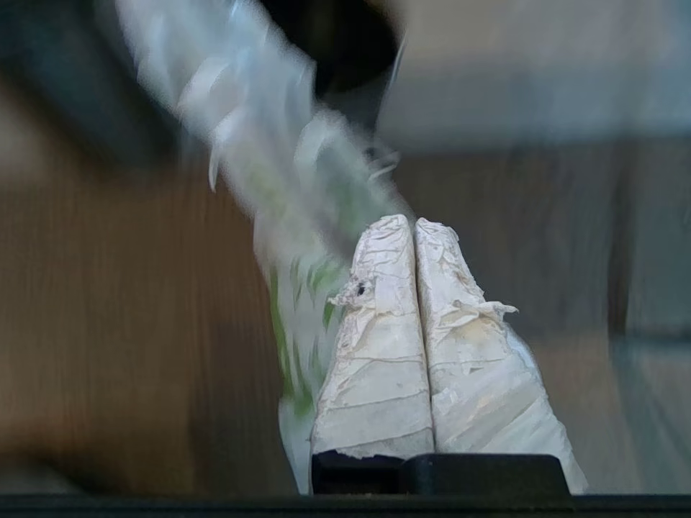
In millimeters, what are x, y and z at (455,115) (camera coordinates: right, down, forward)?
(200, -260, 835)

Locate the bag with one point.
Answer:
(246, 123)

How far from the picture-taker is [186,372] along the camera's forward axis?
69.6 centimetres

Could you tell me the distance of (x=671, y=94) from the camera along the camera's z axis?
0.908 m

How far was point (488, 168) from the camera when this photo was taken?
82.0 centimetres

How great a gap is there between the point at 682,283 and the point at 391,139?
1.965ft

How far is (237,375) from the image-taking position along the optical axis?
2.306 feet

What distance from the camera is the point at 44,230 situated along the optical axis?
0.717 meters

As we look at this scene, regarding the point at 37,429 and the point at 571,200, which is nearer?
the point at 37,429

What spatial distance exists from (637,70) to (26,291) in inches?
45.57

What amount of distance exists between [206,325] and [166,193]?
0.220 m

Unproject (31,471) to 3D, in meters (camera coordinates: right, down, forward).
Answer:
(-0.420, 0.285, 0.640)

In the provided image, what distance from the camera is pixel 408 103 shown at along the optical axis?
32.66 inches

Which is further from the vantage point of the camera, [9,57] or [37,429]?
[37,429]

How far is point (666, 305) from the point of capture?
81.0cm

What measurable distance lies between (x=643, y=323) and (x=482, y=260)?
32.3 centimetres

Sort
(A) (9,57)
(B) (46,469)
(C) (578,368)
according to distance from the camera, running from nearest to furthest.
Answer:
(A) (9,57) < (B) (46,469) < (C) (578,368)

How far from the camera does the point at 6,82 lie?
468 millimetres
